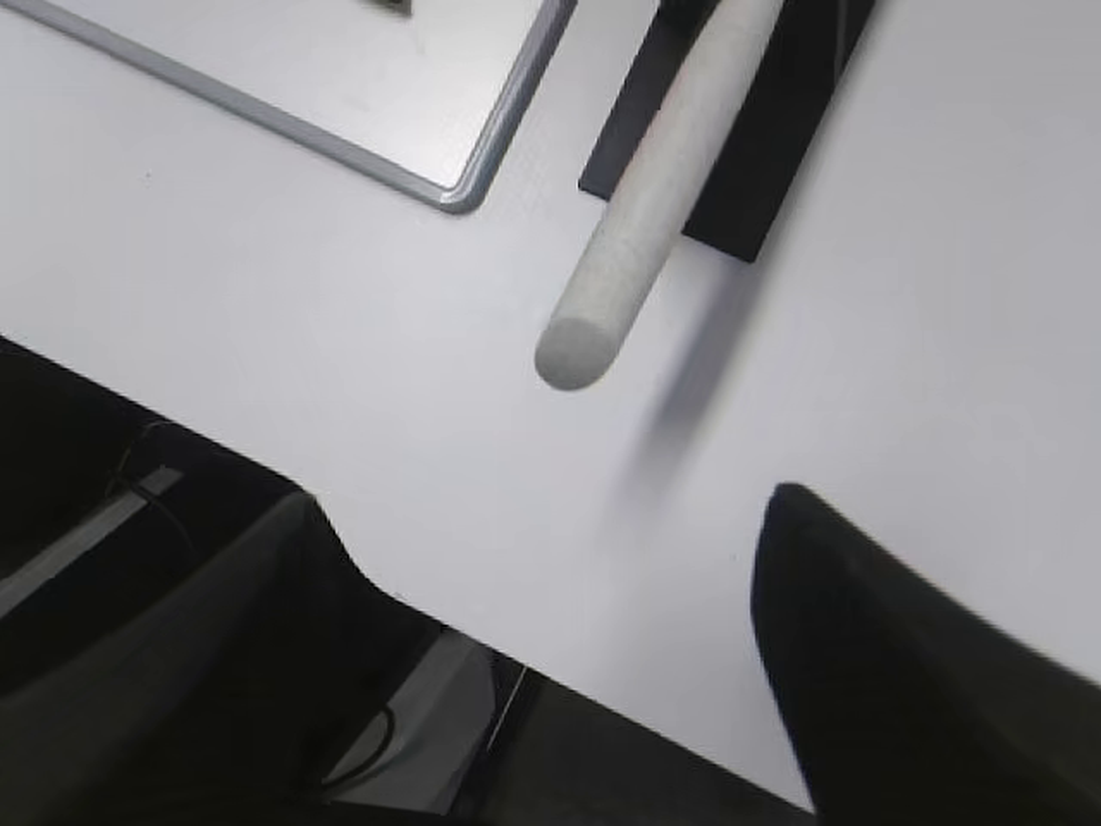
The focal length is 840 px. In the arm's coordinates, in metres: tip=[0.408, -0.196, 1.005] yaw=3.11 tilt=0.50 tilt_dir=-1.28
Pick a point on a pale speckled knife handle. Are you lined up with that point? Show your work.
Pale speckled knife handle: pixel (663, 181)
Where the gripper would land: (627, 468)
Offset right in the image ≈ 0.016 m
Offset up in the image ≈ 0.075 m
Image right, in the arm's axes = (cos(yaw), sin(yaw)) = (cos(3.11), sin(3.11)) = (-1.000, 0.032)
Image up, in the arm's axes = (-sin(yaw), cos(yaw)) = (-0.032, -1.000)
Move = offset right * image right + offset up * image up = 0.016 * (-1.000, 0.032) + 0.075 * (-0.032, -1.000) = (-0.018, -0.074) m
New position = tip + move = (0.408, -0.196) + (-0.018, -0.074) = (0.390, -0.270) m
Distance to move = sqrt((-0.018)^2 + (-0.074)^2) = 0.076 m
Lined up (within 0.02 m)? 0.076 >= 0.02, so no
